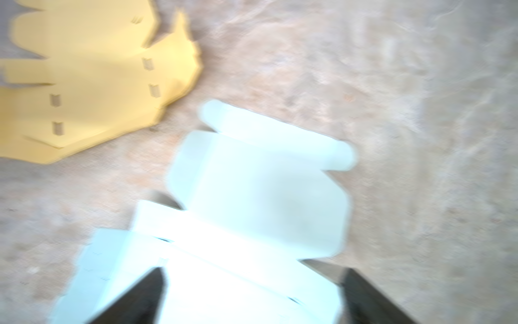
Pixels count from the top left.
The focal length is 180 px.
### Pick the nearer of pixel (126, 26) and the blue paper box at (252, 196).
The blue paper box at (252, 196).

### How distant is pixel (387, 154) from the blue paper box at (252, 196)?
0.170m.

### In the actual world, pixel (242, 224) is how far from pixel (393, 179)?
0.185m.

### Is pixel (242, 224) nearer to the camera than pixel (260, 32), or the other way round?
Pixel (242, 224).

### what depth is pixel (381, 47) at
0.247m.

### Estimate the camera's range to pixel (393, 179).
0.214m.

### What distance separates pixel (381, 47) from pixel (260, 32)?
0.168m.

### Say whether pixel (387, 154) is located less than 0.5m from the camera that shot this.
Yes.

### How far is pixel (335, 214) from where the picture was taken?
0.211m.

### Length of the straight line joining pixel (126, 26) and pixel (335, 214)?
0.398m.

